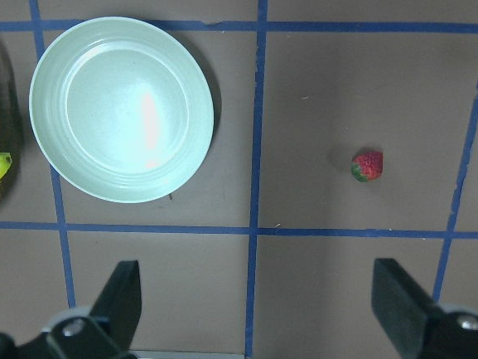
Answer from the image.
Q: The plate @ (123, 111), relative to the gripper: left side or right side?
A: left
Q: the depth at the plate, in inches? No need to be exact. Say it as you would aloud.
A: seventeen inches
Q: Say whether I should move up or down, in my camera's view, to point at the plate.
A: up
